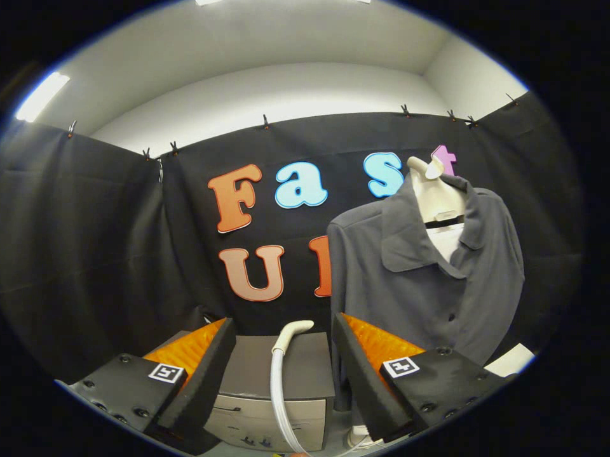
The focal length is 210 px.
Prompt: the camera and the grey collared shirt @ (428, 279) more than 20 inches apart? Return JSON.
Response: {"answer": false}

Prompt: From where this photo was taken, how far away is the grey cabinet-like box @ (291, 374) (inches)? Return JSON.
Response: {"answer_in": 14.2}

Prompt: The cream mannequin torso @ (444, 203) is how far from the camera (inches)? Return JSON.
Response: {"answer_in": 12.8}

Prompt: The spot at (391, 237) and the spot at (108, 284): which one is nearer to the camera? Return JSON.
Response: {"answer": "spot at (391, 237)"}

Prompt: Can you tell how far the spot at (160, 188) is from the camera (inches)? Return JSON.
Response: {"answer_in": 39.2}

Prompt: Let me know the depth of the spot at (136, 308). (Unit: inches) Return JSON.
Response: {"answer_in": 24.6}

